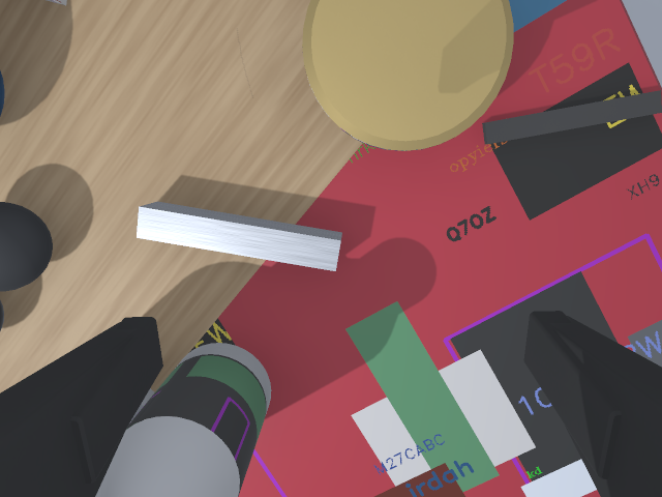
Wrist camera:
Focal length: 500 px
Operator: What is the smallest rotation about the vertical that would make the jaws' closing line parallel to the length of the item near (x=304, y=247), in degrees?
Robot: 10°
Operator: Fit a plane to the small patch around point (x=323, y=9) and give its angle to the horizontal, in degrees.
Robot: 1°
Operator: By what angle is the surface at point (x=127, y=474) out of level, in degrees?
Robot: 60°
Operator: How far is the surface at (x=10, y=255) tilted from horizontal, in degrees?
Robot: 47°
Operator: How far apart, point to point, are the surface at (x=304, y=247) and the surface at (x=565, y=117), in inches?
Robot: 5 inches
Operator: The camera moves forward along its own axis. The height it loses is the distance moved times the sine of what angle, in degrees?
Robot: 78°
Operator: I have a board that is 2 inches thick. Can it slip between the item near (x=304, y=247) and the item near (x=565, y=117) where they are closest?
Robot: yep
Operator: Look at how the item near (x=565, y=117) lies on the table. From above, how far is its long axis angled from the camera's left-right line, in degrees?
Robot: 10°
